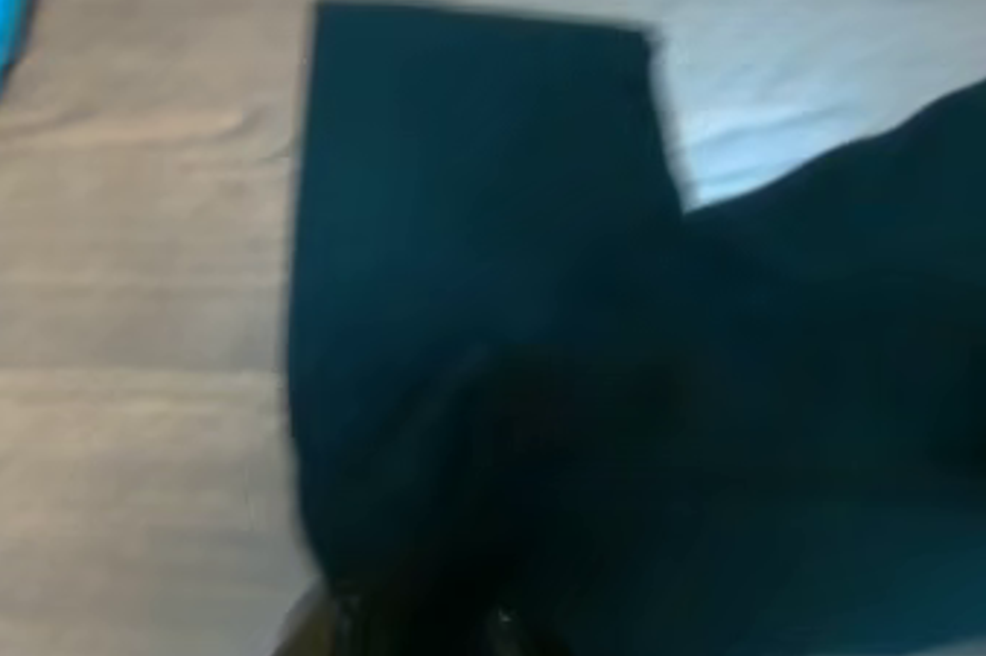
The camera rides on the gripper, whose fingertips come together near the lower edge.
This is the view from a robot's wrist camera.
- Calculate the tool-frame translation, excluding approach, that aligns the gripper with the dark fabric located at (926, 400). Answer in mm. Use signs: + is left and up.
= (-205, -134)
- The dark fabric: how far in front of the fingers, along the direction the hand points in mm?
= 267
